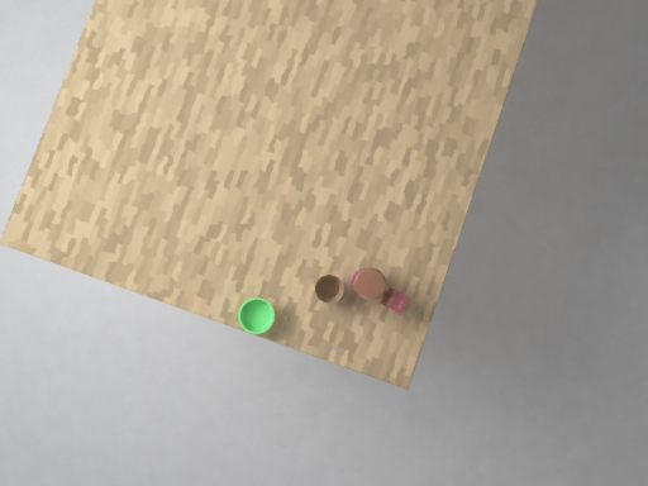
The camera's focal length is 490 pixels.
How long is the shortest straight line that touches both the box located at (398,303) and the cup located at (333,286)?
around 9.0cm
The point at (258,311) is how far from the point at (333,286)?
around 18.0cm
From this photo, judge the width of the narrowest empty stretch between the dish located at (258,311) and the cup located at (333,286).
around 10.2cm
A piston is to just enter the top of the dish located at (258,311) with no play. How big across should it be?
around 7.2cm
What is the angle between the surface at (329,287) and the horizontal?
around 1 degree
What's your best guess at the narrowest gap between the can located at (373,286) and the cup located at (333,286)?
around 2.0cm
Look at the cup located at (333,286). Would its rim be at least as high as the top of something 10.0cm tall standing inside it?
no
